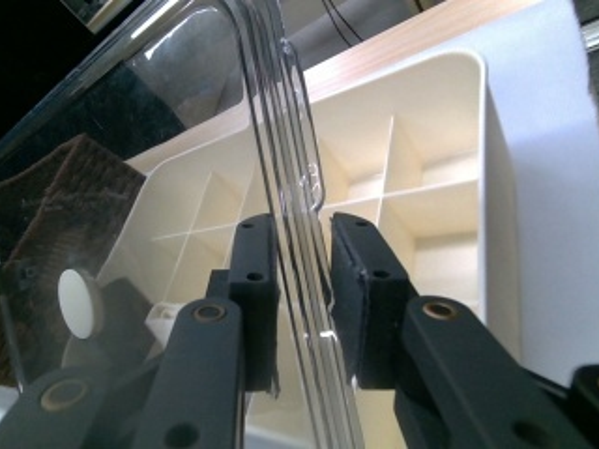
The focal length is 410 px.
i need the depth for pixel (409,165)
26.0 cm

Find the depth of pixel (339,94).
25.4 cm

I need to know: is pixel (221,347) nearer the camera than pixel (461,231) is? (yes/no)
Yes

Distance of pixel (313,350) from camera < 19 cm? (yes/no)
Yes

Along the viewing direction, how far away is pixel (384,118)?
26.1 cm

